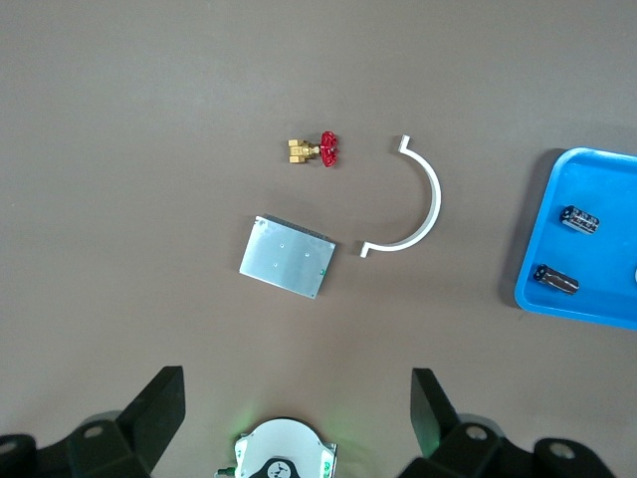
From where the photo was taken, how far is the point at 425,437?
0.422ft

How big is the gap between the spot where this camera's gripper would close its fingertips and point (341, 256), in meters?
0.483

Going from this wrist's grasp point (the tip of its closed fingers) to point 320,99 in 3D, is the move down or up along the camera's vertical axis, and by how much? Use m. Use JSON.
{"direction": "up", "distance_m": 0.281}

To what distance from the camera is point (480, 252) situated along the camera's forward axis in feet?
2.070

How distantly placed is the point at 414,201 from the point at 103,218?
1.697 ft

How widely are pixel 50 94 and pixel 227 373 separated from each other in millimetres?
547

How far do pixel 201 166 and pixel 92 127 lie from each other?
0.184m

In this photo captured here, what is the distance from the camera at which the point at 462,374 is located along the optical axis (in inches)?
27.08

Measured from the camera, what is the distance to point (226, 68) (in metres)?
0.579

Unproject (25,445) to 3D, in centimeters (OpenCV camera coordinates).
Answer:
(-7.5, 5.1, 9.8)

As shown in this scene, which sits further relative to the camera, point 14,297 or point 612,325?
point 14,297

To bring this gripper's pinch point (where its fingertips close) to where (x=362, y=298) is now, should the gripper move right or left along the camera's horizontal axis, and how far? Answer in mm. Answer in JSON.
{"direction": "right", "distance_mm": 80}

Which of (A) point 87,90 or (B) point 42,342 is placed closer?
(A) point 87,90

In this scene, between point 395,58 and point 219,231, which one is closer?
point 395,58

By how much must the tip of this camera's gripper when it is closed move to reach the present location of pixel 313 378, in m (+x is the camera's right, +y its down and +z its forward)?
(-0.006, 0.185, 0.538)

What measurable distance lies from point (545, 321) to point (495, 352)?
0.327 ft

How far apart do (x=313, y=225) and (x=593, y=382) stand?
573mm

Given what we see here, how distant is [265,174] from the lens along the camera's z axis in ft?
2.021

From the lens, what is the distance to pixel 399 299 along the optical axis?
65.7 centimetres

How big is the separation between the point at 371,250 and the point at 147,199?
0.379 metres

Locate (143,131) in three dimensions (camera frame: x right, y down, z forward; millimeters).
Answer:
(-282, -176, 608)

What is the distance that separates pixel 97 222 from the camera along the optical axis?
0.646 meters

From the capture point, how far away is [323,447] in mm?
725

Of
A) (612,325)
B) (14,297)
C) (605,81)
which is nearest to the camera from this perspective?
(605,81)

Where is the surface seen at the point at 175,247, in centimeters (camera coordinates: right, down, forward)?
(-24.7, 0.7, 65.2)

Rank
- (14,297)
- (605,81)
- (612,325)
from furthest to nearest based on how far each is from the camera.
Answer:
(14,297) → (612,325) → (605,81)

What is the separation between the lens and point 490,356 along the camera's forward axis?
2.218ft
